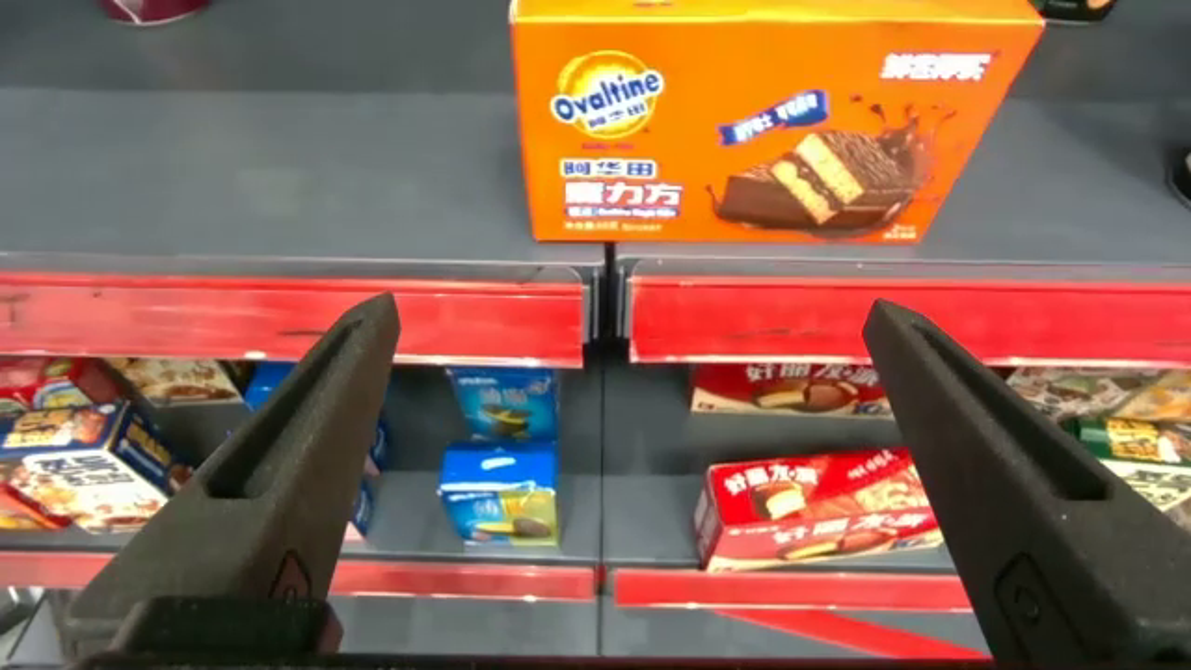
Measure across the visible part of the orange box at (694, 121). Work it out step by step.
True span: about 17.9 cm
Opposite edges: (521, 121), (989, 121)
Span in pixels = 989 - 521 = 468 px
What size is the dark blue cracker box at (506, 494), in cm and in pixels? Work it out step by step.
True span: about 10.0 cm
Opposite edges: (440, 494), (555, 494)
Span in pixels = 555 - 440 = 115 px
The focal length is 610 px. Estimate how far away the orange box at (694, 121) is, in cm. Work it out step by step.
Depth = focal length * true span / span in pixels = 610 * 17.9 / 468 = 23.3 cm
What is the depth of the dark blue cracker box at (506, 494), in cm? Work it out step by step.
Depth = focal length * true span / span in pixels = 610 * 10.0 / 115 = 53.0 cm
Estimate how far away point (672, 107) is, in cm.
23.3
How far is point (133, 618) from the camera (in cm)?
5.8
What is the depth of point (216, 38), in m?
0.404
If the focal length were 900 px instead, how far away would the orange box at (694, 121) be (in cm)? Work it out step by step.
Depth = focal length * true span / span in pixels = 900 * 17.9 / 468 = 34.4 cm
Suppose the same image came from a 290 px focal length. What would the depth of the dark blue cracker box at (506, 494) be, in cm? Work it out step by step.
Depth = focal length * true span / span in pixels = 290 * 10.0 / 115 = 25.2 cm
